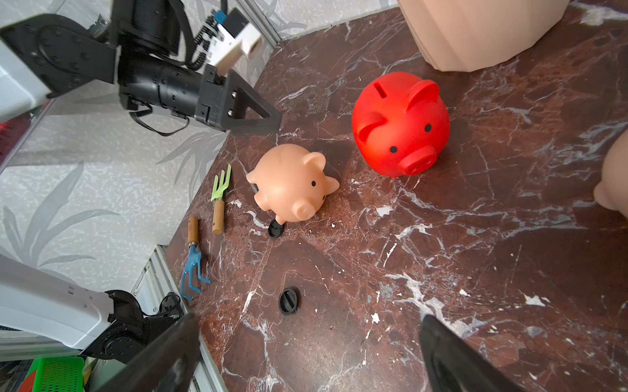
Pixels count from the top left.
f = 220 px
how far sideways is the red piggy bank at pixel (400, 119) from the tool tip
Roughly 92 mm to the right for the red piggy bank at pixel (400, 119).
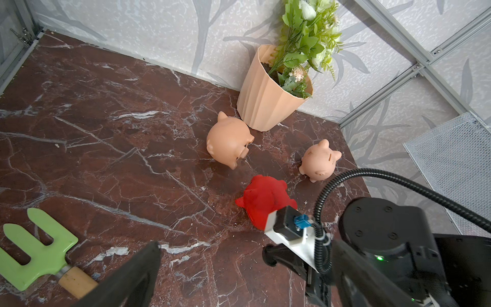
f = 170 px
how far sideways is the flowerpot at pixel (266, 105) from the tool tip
Roughly 64 mm to the right for the flowerpot.
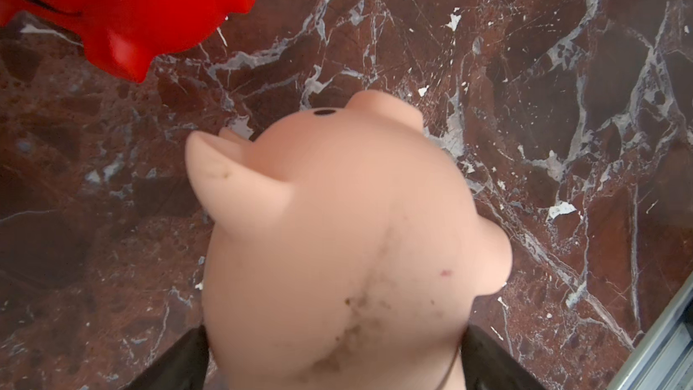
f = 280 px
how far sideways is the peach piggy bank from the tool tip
Roughly 6 mm to the right for the peach piggy bank.
